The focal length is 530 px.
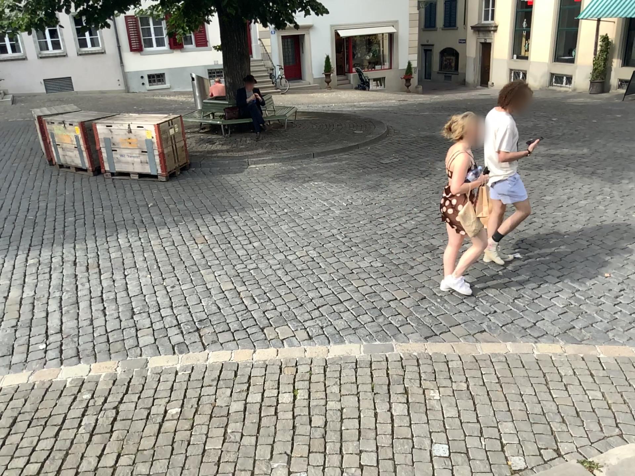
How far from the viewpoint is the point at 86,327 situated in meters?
4.72

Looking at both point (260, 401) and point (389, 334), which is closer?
point (260, 401)

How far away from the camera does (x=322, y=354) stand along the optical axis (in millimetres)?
4242

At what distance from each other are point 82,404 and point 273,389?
137cm

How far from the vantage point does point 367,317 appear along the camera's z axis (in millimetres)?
4754

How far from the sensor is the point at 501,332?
14.7 feet

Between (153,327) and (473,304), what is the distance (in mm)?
2927

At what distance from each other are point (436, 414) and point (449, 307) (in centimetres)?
155

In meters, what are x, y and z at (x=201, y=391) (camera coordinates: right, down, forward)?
(-0.81, 1.12, 3.86)

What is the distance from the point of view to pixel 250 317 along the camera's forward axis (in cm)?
480

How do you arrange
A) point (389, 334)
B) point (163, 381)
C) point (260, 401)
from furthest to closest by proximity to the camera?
point (389, 334)
point (163, 381)
point (260, 401)

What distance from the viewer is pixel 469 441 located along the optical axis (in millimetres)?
3223

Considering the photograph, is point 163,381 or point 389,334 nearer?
point 163,381

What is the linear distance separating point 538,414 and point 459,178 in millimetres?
1920

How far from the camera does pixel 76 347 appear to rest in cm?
448

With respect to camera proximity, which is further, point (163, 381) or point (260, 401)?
point (163, 381)

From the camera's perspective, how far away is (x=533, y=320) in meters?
4.61

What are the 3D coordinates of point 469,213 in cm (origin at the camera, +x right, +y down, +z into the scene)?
(135, -22, 453)

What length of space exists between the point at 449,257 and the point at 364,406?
188 centimetres

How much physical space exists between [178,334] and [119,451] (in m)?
1.39

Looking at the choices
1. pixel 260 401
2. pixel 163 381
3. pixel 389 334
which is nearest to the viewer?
pixel 260 401

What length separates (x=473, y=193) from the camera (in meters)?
4.45

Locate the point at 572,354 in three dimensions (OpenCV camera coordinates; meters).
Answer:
(2.01, 0.90, 4.07)
